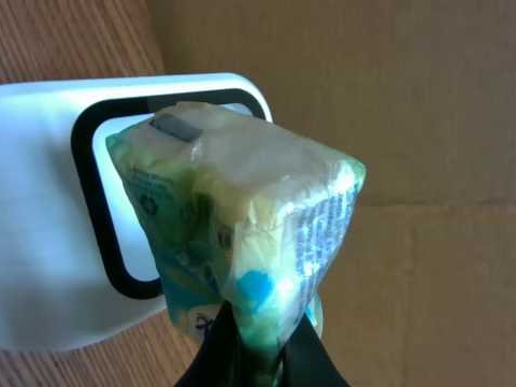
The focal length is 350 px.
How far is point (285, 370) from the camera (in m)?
0.067
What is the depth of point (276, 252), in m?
0.064
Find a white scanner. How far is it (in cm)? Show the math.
Position in the image: (41, 246)
Endpoints: (96, 80), (108, 336)
Size in pixels = sqrt((108 - 96)^2 + (336 - 80)^2) = 256 px
Actual size: about 8.8 cm
Depth = focal length * actual size / size in pixels = 350 * 8.8 / 256 = 12.0 cm
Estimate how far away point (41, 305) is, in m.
0.114
